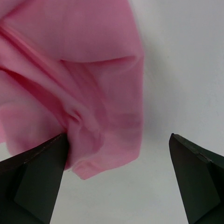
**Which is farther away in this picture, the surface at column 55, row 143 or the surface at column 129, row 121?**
surface at column 129, row 121

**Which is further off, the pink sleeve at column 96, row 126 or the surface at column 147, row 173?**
surface at column 147, row 173

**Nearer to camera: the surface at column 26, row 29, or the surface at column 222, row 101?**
surface at column 26, row 29

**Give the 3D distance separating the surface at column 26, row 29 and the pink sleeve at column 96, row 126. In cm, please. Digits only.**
9.5

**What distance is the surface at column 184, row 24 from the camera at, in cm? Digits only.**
14.6

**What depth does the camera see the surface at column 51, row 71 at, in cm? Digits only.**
14.0

